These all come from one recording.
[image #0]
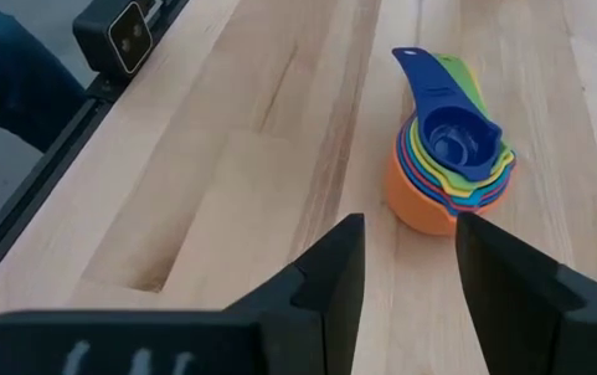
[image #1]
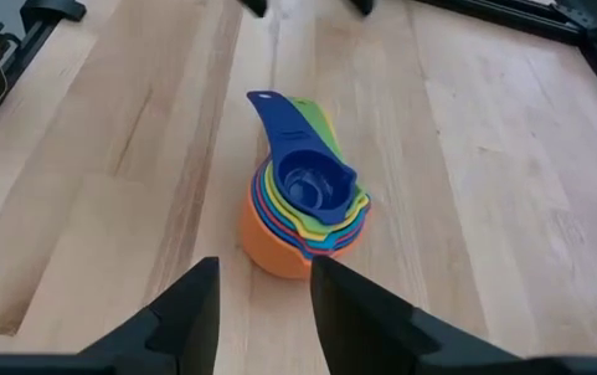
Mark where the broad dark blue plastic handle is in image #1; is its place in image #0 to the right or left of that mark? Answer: Right
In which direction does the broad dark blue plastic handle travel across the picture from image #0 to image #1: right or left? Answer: Left
